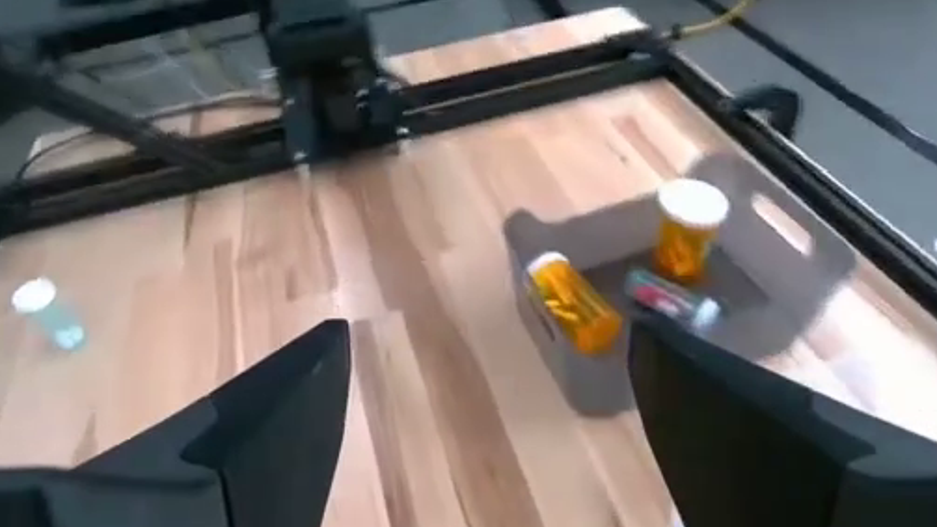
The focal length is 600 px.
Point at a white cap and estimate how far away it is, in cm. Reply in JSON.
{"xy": [695, 203], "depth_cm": 43.9}
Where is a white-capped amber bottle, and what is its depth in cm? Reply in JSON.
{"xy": [587, 319], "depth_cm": 41.5}
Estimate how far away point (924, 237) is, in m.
1.609
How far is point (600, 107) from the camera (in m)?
0.660
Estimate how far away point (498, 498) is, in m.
0.372
